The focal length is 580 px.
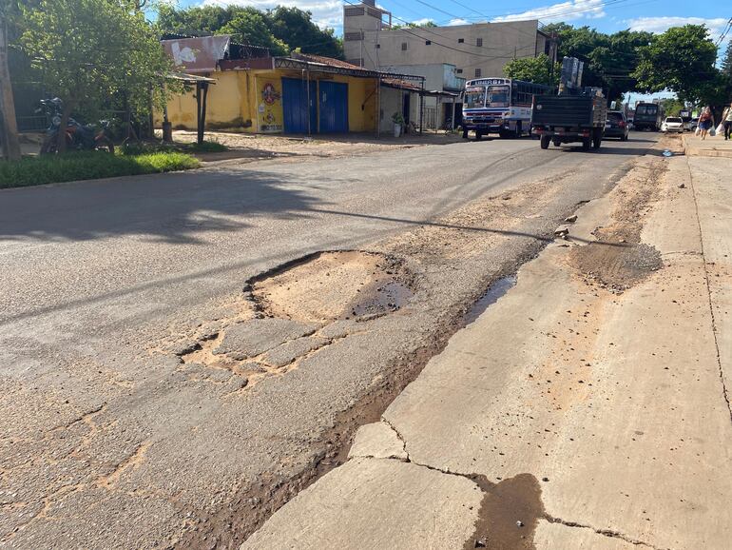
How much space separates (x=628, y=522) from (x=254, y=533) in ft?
5.06

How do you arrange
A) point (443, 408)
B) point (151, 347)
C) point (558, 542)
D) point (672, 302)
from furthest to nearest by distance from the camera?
point (672, 302), point (151, 347), point (443, 408), point (558, 542)

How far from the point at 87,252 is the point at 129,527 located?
4.66 metres

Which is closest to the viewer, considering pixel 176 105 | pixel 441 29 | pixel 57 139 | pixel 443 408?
pixel 443 408

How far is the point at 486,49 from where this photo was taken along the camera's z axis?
6419 centimetres

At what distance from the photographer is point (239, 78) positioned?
1157 inches

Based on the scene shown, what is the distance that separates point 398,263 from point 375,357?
2382 mm

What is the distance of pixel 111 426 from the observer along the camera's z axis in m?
3.05

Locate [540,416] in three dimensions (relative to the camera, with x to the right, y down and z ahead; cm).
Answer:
(98, 80, 329)

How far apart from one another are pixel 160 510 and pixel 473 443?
1.53m

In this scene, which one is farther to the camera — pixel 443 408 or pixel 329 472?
pixel 443 408

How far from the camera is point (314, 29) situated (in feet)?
212

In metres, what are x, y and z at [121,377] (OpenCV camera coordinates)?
(-1.50, 0.62, 3.57)

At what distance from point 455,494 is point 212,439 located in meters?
1.25

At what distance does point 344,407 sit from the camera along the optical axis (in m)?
3.34

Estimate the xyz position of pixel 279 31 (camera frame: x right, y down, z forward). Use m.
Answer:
(-9.34, -26.07, 62.69)

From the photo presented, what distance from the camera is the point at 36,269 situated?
5672mm

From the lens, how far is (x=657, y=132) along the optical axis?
50.2 m

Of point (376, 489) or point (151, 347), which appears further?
point (151, 347)

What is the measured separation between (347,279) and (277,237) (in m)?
1.87

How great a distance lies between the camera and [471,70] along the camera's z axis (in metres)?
65.3

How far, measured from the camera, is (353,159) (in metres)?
18.8

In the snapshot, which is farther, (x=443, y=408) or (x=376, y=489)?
(x=443, y=408)
